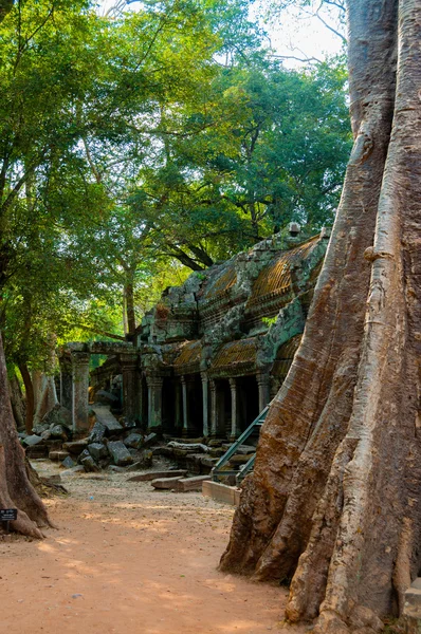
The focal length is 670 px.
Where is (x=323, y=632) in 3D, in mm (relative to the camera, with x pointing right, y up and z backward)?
(601, -1684, -3564)

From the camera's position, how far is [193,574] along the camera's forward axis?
5.32 meters

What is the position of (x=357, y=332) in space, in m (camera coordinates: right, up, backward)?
(1.14, -0.12, -5.18)

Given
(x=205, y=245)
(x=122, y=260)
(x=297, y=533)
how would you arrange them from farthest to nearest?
(x=205, y=245)
(x=122, y=260)
(x=297, y=533)

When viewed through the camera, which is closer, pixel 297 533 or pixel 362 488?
pixel 362 488

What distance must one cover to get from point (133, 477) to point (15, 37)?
8.95 meters

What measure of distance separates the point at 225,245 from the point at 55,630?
22411 mm

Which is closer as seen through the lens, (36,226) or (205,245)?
(36,226)

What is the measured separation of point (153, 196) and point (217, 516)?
16.0 metres

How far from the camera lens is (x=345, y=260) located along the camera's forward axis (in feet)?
18.3

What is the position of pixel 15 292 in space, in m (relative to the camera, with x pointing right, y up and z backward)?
(-4.01, 0.51, -13.72)

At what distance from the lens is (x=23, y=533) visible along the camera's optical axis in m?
6.63

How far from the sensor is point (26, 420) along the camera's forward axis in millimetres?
20953

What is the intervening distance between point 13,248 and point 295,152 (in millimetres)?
13465

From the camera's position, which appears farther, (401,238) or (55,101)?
(55,101)

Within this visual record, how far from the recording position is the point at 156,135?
53.6ft

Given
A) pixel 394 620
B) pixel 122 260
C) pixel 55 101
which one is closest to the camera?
pixel 394 620

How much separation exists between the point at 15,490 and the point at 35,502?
0.83ft

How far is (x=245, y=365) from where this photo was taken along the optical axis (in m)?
14.0

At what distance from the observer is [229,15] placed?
25.4 m

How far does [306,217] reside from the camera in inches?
938

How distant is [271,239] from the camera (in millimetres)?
17703

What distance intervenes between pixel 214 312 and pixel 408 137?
14483 mm
